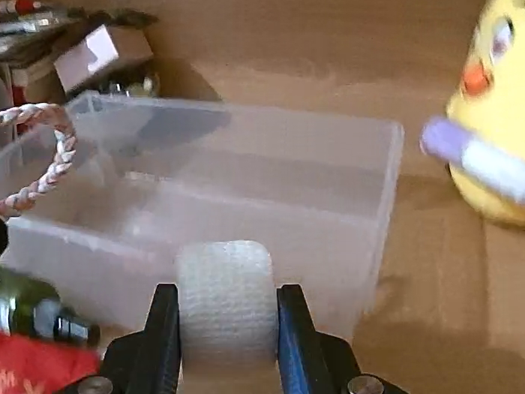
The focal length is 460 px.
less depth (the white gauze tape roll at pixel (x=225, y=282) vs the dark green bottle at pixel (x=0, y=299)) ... the white gauze tape roll
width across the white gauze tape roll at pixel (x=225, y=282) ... 24 millimeters
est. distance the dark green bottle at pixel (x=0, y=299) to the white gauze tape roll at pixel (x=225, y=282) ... 185 millimeters
